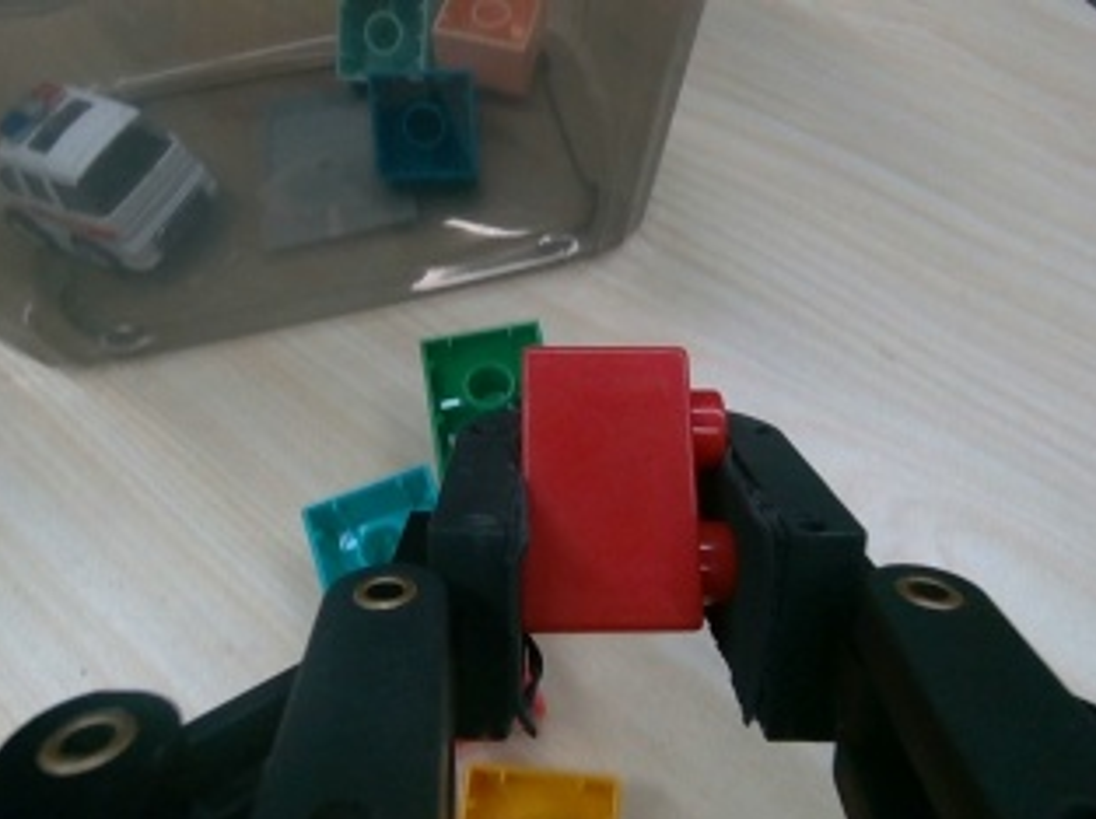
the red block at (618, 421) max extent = 0.033 m
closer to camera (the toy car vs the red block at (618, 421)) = the red block
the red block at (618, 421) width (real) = 0.019 m
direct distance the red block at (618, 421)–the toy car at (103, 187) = 0.188 m
